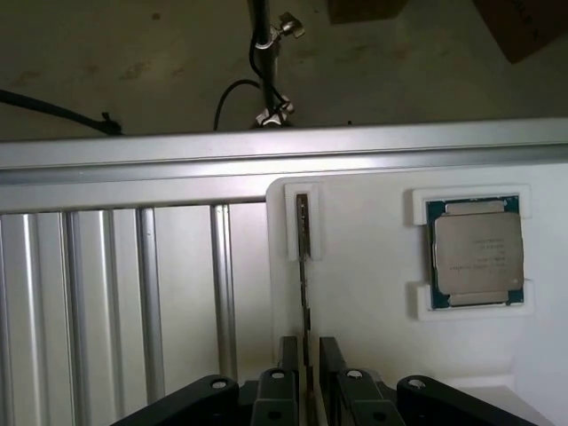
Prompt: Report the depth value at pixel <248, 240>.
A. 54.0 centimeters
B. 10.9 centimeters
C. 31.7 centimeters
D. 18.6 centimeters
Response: D

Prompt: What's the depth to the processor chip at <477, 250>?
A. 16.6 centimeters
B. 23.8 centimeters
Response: A

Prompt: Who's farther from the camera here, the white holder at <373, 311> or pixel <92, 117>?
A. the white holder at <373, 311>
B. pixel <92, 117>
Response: B

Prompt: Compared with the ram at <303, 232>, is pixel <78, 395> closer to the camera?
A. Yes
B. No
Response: B

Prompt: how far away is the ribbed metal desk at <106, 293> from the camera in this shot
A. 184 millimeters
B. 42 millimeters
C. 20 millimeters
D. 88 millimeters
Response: A

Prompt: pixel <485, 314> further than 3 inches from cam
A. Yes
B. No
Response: A

